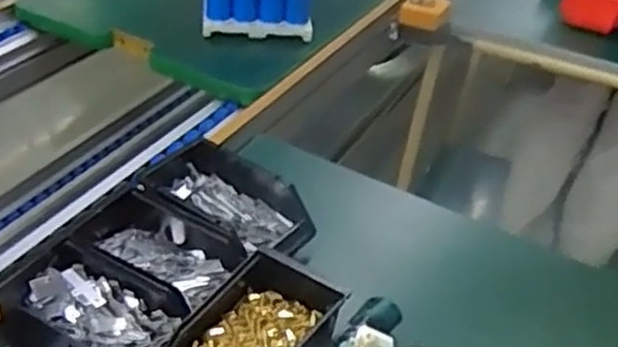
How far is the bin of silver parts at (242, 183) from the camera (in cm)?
85.6
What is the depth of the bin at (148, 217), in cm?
77.7
